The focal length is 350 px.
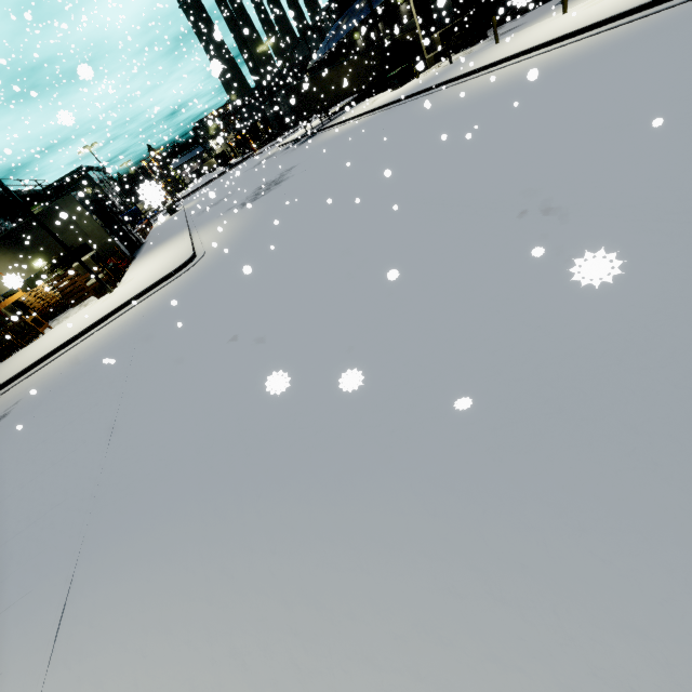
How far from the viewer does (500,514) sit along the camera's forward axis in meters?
2.38

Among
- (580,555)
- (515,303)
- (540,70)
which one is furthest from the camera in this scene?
(540,70)

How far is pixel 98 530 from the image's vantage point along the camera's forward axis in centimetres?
429

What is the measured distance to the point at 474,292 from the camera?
4.30m

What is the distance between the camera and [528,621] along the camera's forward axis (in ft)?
6.31

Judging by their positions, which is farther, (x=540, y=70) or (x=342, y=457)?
(x=540, y=70)

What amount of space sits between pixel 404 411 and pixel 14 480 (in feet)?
25.6

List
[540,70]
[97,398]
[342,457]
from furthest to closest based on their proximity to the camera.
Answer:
[540,70]
[97,398]
[342,457]

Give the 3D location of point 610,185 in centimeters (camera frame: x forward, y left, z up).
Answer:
(462, -353, 214)

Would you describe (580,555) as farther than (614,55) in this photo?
No

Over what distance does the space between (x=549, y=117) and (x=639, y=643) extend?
933cm

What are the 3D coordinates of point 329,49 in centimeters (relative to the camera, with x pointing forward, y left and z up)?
(3800, 184, 3260)

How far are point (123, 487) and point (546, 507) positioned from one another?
16.6 feet

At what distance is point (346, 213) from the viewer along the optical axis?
9.42 meters

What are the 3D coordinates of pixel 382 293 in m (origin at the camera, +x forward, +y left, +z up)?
(5.36, -0.56, 0.81)

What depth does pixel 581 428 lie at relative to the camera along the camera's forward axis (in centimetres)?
253

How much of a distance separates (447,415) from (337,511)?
4.19 feet

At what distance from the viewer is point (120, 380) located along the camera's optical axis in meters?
7.98

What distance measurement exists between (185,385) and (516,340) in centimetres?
537

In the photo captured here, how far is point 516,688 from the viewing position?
1763 mm

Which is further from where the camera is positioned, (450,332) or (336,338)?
(336,338)

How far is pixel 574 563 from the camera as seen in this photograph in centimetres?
200

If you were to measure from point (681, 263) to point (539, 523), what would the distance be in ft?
9.31
